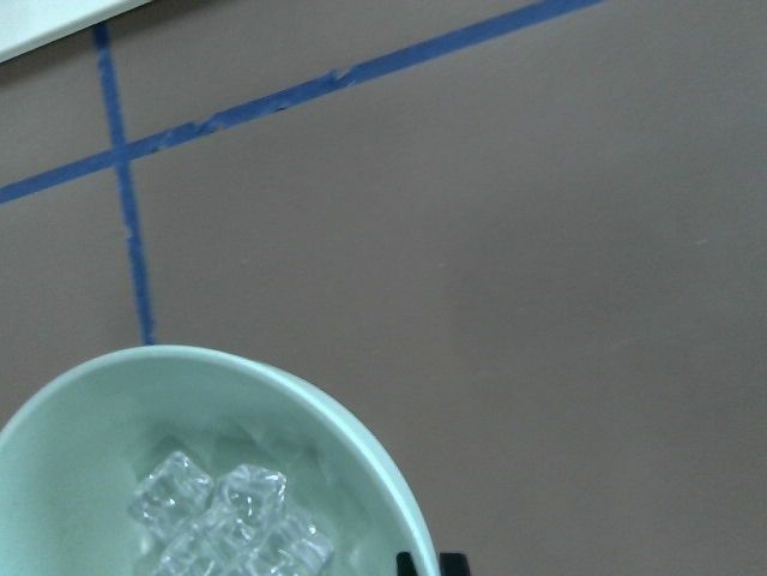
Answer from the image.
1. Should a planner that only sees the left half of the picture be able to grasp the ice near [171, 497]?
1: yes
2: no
1
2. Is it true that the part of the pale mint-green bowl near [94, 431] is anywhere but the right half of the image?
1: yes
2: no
1
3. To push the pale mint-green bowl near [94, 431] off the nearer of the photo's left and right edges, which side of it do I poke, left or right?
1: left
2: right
2
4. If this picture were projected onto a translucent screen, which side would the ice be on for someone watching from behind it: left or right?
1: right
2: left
1
